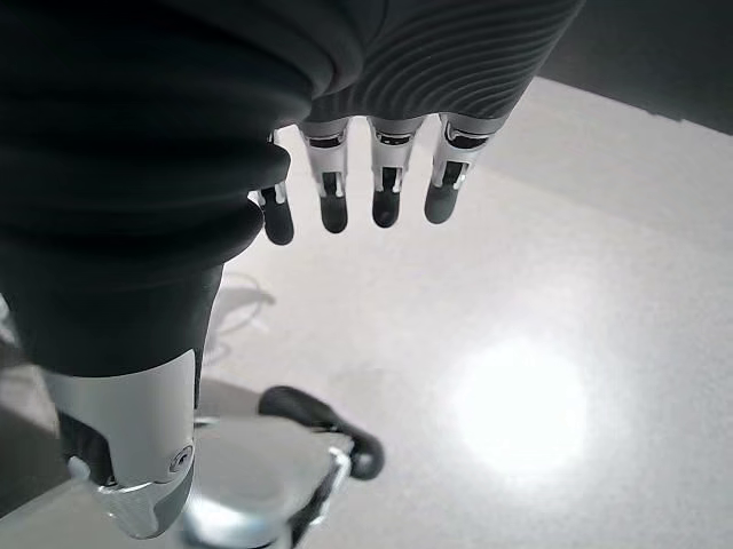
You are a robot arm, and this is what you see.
- How far is pixel (x=354, y=407) from me, looking through this camera? [mm] Leave out the unit.
= 498
- Depth to pixel (x=459, y=237), please. [mm] Leave out the unit.
= 526
- Camera distance of pixel (x=510, y=451)? [mm] Leave out the unit.
= 472
- What is the distance between the camera and pixel (x=582, y=87)? [mm] Leave out the unit.
= 548
- Kindly provide the distance between pixel (x=465, y=352) and pixel (x=459, y=237). [mm] Leave out the unit.
= 168
- Quick one: depth of pixel (x=301, y=353)? [mm] Leave out the unit.
= 520
- In this picture, how far from the camera is pixel (x=465, y=352)? [mm] Leave out the unit.
= 496
- the depth at pixel (x=242, y=365)? [mm] Leave out the unit.
= 526
